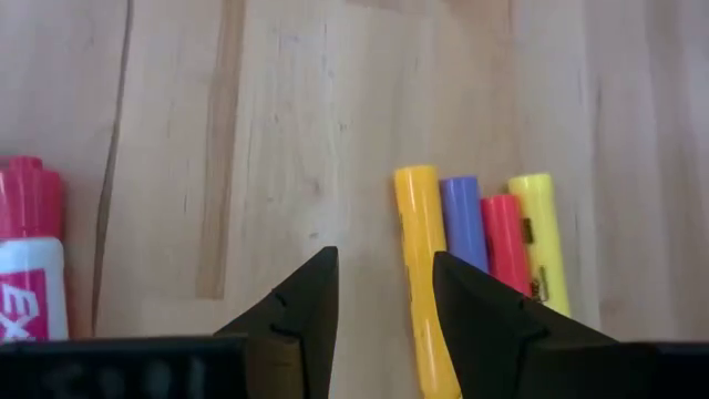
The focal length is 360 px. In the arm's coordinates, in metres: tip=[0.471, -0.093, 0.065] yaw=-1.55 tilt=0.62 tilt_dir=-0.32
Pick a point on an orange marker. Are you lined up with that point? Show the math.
Orange marker: at (419, 255)
Going straight down, the gripper lands at: (356, 271)
Offset right in the image ≈ 0.022 m
Offset up in the image ≈ 0.006 m
Image right, in the arm's axes = (cos(yaw), sin(yaw)) = (cos(-1.55), sin(-1.55)) = (0.021, -1.000)
Image up, in the arm's axes = (-sin(yaw), cos(yaw)) = (1.000, 0.021)
Move = offset right × image right + offset up × image up = 0.022 × (0.021, -1.000) + 0.006 × (1.000, 0.021) = (0.006, -0.022) m
Goal = tip + move = (0.471, -0.093) + (0.006, -0.022) = (0.477, -0.115) m
Length of the move = √(0.006² + (-0.022)²) = 0.023 m
Lined up (within 0.02 m)? 0.023 ≥ 0.02, so no
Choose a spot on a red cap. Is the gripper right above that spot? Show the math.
Red cap: at (30, 202)
Going straight down, the gripper lands at: (356, 271)
Offset right in the image ≈ -0.114 m
Offset up in the image ≈ 0.020 m
Image right, in the arm's axes = (cos(yaw), sin(yaw)) = (cos(-1.55), sin(-1.55)) = (0.021, -1.000)
Image up, in the arm's axes = (-sin(yaw), cos(yaw)) = (1.000, 0.021)
Move = offset right × image right + offset up × image up = -0.114 × (0.021, -1.000) + 0.020 × (1.000, 0.021) = (0.018, 0.114) m
Goal = tip + move = (0.471, -0.093) + (0.018, 0.114) = (0.489, 0.021) m
Length of the move = √(0.018² + 0.114²) = 0.115 m
Lined up (within 0.02 m)? 0.115 ≥ 0.02, so no
